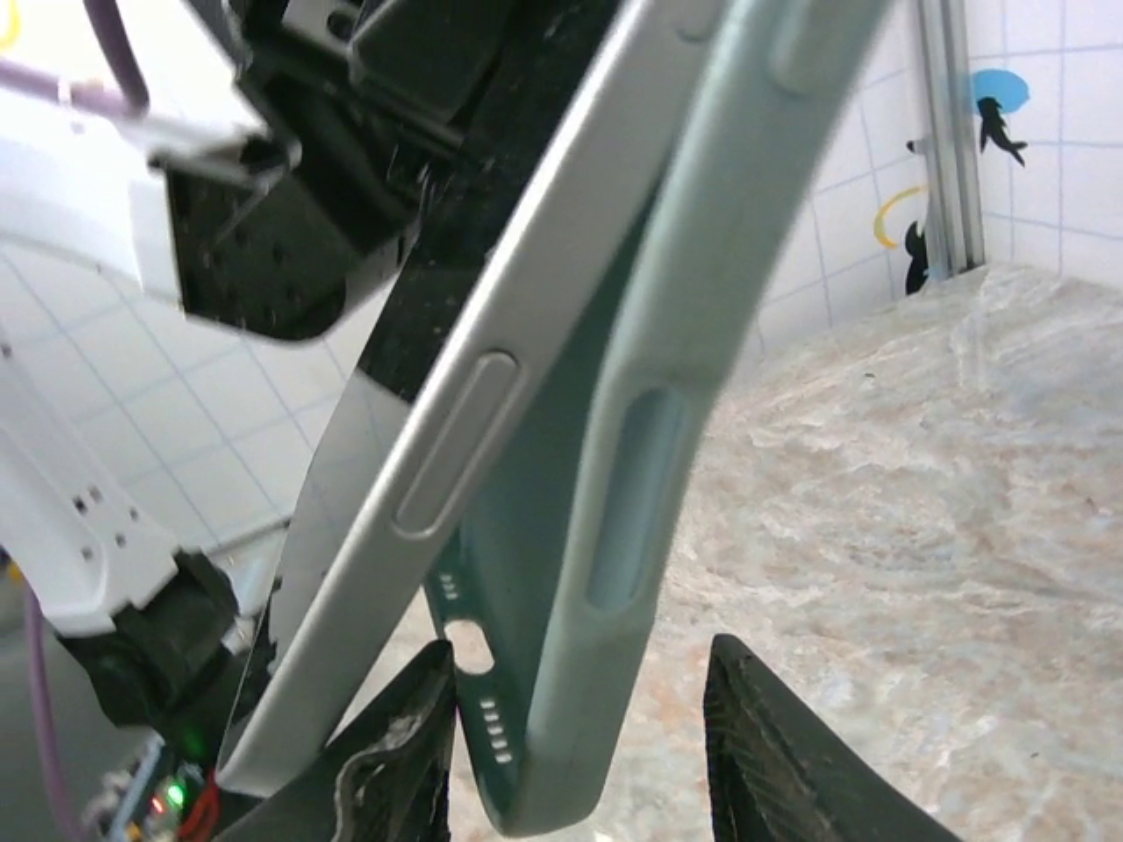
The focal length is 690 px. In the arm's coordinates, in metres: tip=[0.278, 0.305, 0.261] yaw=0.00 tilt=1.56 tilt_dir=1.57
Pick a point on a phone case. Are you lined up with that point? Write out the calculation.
Phone case: pixel (702, 335)
Where the gripper would land, going straight down: below the image
Gap right in the image ≈ 0.027 m
Gap up in the image ≈ -0.019 m (measured parallel to the ground, though from here the point appears above the landing spot)
Image right, in the arm's axes = (cos(yaw), sin(yaw)) = (cos(0.00), sin(0.00)) = (1.000, 0.000)
Image up, in the arm's axes = (-sin(yaw), cos(yaw)) = (0.000, 1.000)
Move = gap right × image right + gap up × image up = 0.027 × (1.000, 0.000) + (-0.019) × (0.000, 1.000) = (0.027, -0.019) m
Goal = tip + move = (0.278, 0.305) + (0.027, -0.019) = (0.305, 0.286) m
Distance to move = √(0.027² + (-0.019)²) = 0.033 m
Lined up (within 0.02 m)? 0.033 ≥ 0.02, so no
